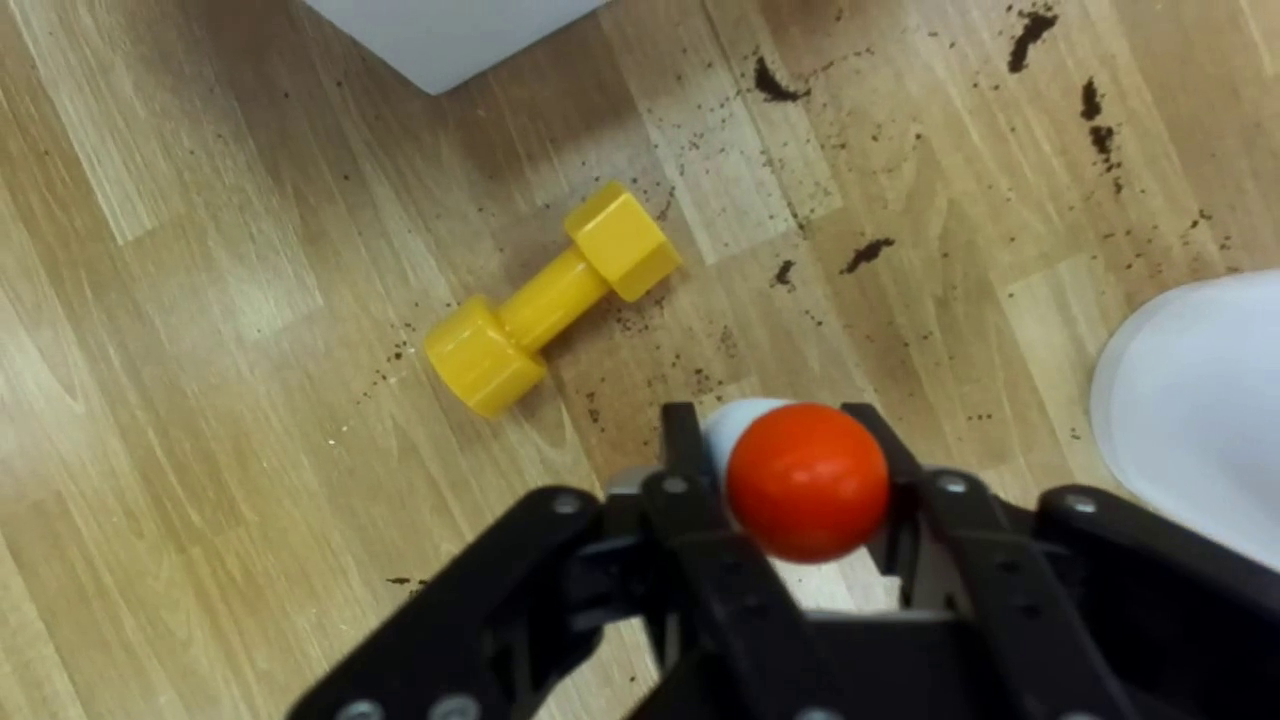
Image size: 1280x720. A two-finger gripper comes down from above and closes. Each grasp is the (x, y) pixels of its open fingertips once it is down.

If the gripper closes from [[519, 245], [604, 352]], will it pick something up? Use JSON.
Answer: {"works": true}

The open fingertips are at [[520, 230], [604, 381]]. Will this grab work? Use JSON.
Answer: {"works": true}

